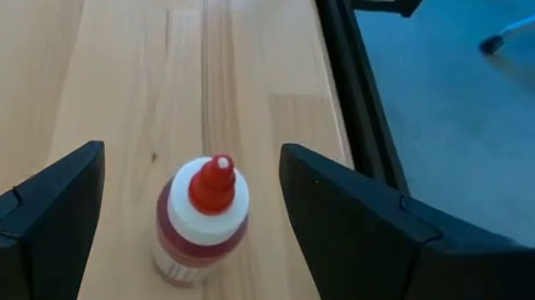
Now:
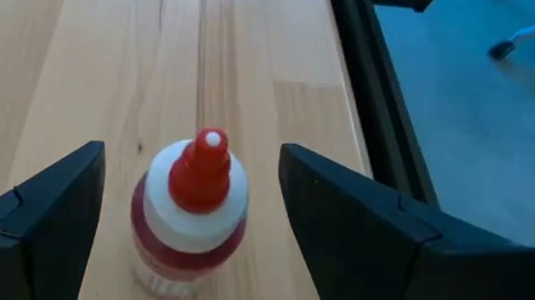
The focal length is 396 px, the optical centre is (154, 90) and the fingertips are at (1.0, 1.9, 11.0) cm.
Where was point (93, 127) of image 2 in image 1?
[111, 139]
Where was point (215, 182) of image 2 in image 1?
[223, 193]
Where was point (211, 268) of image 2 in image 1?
[220, 258]
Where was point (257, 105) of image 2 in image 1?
[255, 117]
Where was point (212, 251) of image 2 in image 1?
[221, 244]
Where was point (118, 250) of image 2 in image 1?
[139, 242]
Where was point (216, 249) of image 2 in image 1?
[224, 242]
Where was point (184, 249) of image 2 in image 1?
[199, 242]
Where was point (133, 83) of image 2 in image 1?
[145, 99]
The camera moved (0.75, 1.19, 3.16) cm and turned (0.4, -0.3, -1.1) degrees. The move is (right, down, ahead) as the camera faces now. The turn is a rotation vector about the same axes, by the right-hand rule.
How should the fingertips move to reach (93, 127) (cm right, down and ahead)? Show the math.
In image 1: (111, 139)
Lens distortion: small
Without the rotation = (111, 139) rotated by (-0.4, 0.3, 1.1) degrees = (112, 141)
Parallax in x = 112 - 93 = 19 px
Pixels from centre = 112 - 154 = -42 px
Depth = (focal length * move right - pixels from centre * move ahead) / parallax = (396 * 0.75 - (-42) * 3.16) / 19 = (297 - (-132.72)) / 19 = 429.72 / 19 = 22.6 cm
Right of the camera = (x - centre x) * depth / focal length = (93 - 154) * 22.6 / 396 = -3.5 cm
Down from the camera = (y - centre y) * depth / focal length = (127 - 90) * 22.6 / 396 = 2.1 cm
From the fingertips = (right, down, depth) - fingertips = (-3.5, 2.1, 22.6) - (1.0, 1.9, 11.0) = (-4.5, 0.2, 11.6) cm
Between the fingers? no
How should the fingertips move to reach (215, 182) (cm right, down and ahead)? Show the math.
In image 1: (223, 193)
Lens distortion: small
Without the rotation = (223, 193) rotated by (-0.4, 0.3, 1.1) degrees = (223, 197)
Parallax in y = 197 - 182 = 15 px
Pixels from centre = 197 - 90 = 107 px
Depth = (focal length * move down - pixels from centre * move ahead) / parallax = (396 * 1.19 - 107 * 3.16) / 15 = (471.24 - 338.12) / 15 = 133.12 / 15 = 8.9 cm
Right of the camera = (x - centre x) * depth / focal length = (215 - 154) * 8.9 / 396 = 1.4 cm
Down from the camera = (y - centre y) * depth / focal length = (182 - 90) * 8.9 / 396 = 2.1 cm
From the fingertips = (right, down, depth) - fingertips = (1.4, 2.1, 8.9) - (1.0, 1.9, 11.0) = (0.4, 0.2, -2.1) cm
Between the fingers? yes
